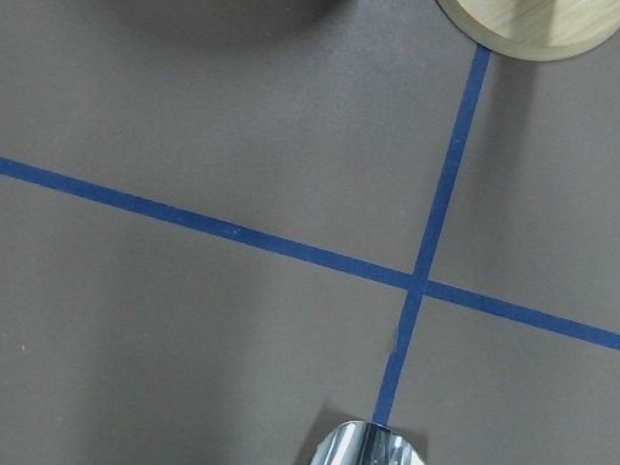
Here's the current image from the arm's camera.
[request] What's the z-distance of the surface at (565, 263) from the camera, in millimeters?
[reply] 358 mm
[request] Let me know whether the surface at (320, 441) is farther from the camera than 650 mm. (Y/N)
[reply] N
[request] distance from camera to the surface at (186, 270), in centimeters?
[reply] 34.9 cm
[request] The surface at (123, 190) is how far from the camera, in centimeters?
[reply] 35.0 cm
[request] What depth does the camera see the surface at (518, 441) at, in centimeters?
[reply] 35.0 cm
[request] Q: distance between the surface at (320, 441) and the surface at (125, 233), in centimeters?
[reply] 17.4 cm
